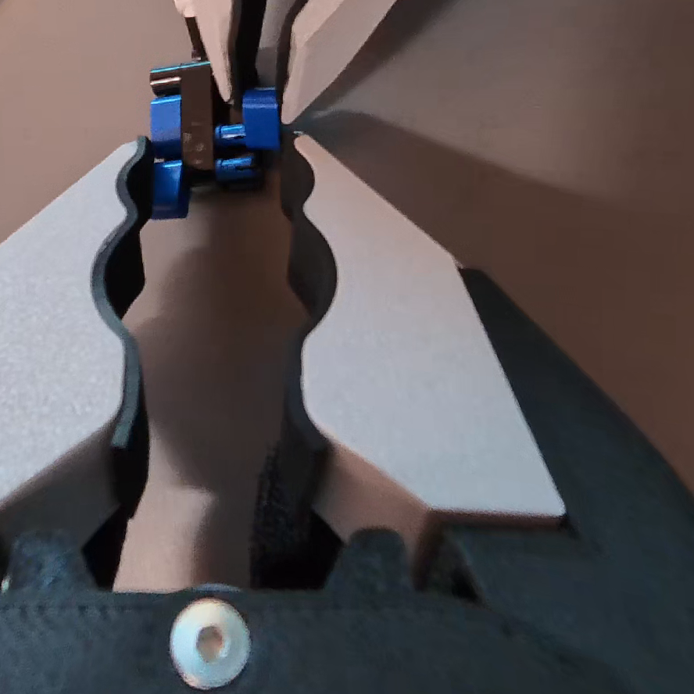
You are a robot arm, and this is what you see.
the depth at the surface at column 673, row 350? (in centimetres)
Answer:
Around 14.1 cm
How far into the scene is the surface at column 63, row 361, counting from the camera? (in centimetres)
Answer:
Around 7.5 cm
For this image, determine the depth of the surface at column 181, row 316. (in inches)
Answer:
Around 6.0 in
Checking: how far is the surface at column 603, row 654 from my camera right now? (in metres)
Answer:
Around 0.065 m
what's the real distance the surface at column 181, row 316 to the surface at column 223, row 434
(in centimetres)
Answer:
Around 2.9 cm
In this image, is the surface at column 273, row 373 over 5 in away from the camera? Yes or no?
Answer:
Yes
